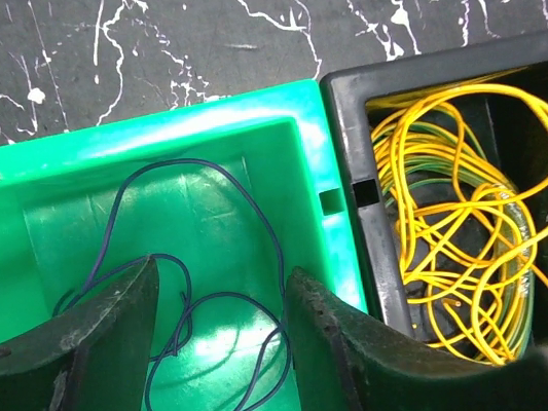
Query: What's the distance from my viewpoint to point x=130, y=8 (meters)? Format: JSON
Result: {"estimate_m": 0.190}
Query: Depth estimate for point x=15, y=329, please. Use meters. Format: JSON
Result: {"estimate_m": 0.141}
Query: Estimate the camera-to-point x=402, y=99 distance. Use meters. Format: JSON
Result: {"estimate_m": 0.142}
